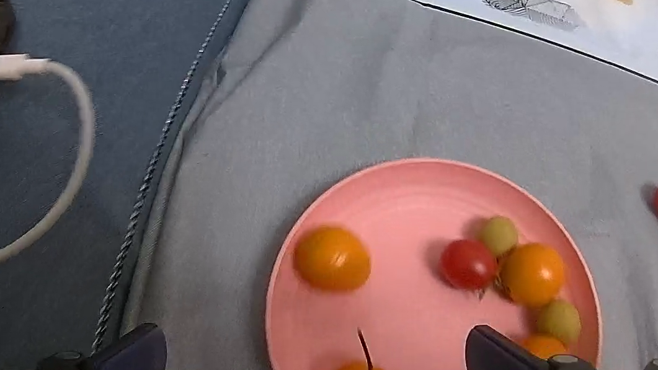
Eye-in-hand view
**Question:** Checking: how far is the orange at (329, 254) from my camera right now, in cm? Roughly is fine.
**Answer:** 24 cm

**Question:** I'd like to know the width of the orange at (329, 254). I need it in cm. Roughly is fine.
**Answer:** 4 cm

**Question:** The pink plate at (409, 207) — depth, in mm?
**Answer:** 282 mm

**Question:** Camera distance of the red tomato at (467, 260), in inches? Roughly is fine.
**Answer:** 10 in

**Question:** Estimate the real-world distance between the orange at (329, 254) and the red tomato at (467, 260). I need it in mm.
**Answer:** 79 mm

